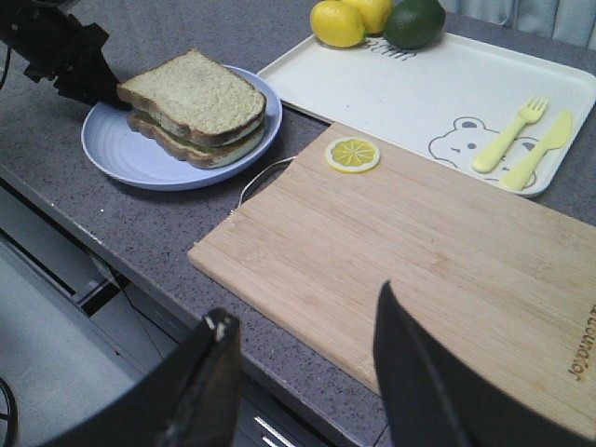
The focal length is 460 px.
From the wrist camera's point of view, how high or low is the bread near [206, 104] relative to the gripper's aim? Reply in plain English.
Roughly 0.006 m up.
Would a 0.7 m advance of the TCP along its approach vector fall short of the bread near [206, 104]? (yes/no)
No.
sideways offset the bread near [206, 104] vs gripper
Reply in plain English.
Around 0.102 m to the left.
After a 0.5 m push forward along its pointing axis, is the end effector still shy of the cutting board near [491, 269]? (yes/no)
No.
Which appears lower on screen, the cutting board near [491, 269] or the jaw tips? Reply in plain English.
The jaw tips are lower in the photo.
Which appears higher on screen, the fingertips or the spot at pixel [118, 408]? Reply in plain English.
The fingertips are higher in the photo.
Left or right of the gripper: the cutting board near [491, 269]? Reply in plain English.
Easy: right.
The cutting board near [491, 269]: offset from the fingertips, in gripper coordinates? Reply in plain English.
You'd move 0.159 m to the right, 0.109 m down and 0.247 m forward.
